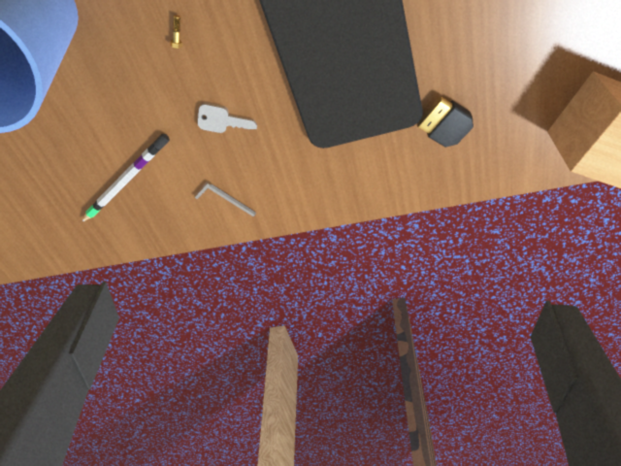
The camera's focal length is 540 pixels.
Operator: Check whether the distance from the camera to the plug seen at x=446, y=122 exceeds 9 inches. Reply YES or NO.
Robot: YES.
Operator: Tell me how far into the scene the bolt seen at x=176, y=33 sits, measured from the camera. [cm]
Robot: 31.9
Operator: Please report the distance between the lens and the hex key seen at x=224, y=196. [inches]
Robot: 15.9
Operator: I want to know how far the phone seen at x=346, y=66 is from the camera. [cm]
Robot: 32.8
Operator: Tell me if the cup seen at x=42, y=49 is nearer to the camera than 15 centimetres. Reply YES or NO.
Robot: NO.
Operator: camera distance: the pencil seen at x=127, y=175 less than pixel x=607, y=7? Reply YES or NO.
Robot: NO.
